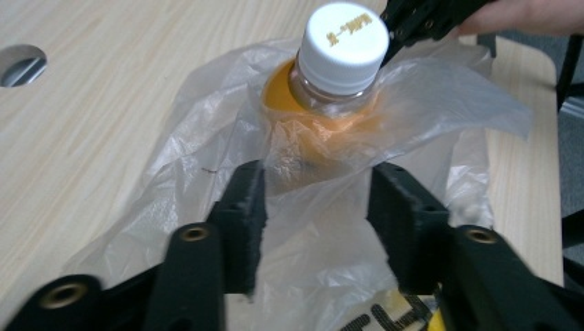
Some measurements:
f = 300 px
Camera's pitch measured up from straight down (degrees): 24
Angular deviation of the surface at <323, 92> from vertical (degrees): 2
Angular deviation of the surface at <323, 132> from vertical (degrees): 40
